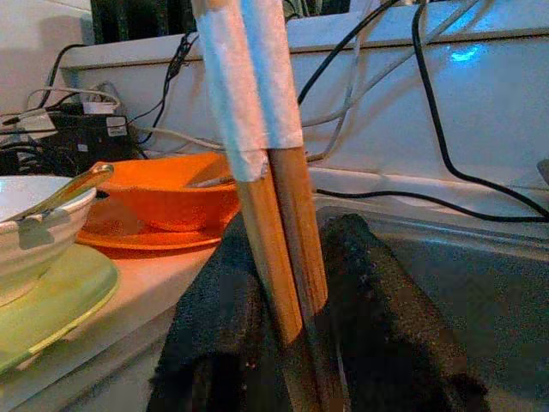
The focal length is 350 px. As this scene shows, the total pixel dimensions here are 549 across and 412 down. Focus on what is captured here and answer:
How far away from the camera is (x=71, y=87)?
74.1cm

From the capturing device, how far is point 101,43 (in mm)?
718

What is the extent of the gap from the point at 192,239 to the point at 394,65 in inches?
10.83

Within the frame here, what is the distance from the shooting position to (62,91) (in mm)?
694

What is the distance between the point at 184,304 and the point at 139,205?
0.269 metres

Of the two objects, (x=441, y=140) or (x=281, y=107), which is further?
(x=441, y=140)

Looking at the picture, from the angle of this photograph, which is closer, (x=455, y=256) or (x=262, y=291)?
(x=262, y=291)

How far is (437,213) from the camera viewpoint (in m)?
0.401

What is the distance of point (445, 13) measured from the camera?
35.5cm

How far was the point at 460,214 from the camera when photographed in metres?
0.395

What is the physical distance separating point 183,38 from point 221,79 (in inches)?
21.16

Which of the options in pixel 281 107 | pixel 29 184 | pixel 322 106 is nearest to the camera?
pixel 281 107

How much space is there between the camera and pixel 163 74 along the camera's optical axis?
60.2 centimetres

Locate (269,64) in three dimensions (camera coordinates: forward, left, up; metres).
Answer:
(0.062, 0.001, 0.025)

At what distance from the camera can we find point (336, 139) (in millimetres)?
462

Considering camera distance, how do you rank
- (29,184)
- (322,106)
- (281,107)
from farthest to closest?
1. (322,106)
2. (29,184)
3. (281,107)

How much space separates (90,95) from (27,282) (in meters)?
0.586

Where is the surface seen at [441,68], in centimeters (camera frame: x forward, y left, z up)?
(38.0, -18.5, 14.8)

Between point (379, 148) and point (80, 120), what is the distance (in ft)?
1.627

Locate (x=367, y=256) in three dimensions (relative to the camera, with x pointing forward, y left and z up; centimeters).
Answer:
(7.1, -1.9, -1.1)

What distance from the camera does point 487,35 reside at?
1.172 feet

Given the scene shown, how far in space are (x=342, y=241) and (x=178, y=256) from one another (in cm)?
25.2

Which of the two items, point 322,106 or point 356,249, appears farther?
point 322,106
